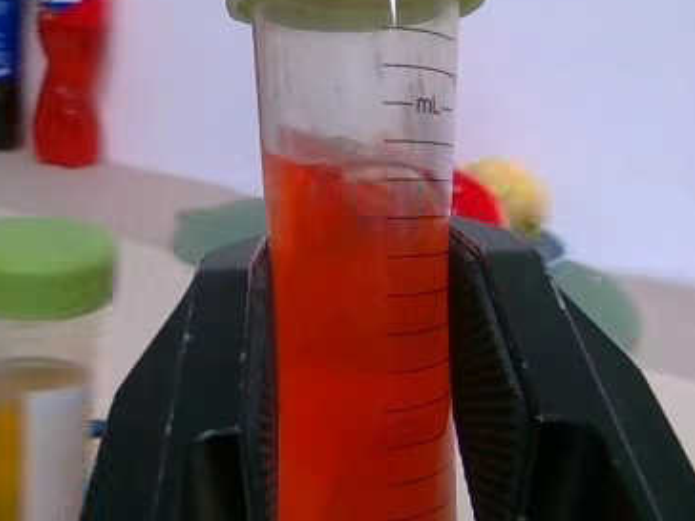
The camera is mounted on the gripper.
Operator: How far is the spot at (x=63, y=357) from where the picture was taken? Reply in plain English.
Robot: The camera is separated from the spot at (x=63, y=357) by 16.2 cm.
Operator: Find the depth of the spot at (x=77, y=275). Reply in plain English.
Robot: From the viewpoint of this photo, the spot at (x=77, y=275) is 15.4 cm away.
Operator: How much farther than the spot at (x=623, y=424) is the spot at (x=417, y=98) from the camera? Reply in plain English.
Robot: Behind the spot at (x=623, y=424), at a greater camera distance, sits the spot at (x=417, y=98), by 2.3 cm.
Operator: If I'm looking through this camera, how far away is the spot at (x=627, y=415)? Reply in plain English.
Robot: The spot at (x=627, y=415) sits 6.8 cm from the camera.
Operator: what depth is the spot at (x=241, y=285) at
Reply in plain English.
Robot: Measured from the camera, the spot at (x=241, y=285) is 8.4 cm away.
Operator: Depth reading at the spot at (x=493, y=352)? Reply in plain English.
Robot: Seen from the camera, the spot at (x=493, y=352) lies at a depth of 7.5 cm.
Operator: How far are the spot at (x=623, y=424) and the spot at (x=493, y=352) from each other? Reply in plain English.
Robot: The vector from the spot at (x=623, y=424) to the spot at (x=493, y=352) has a length of 1.3 cm.
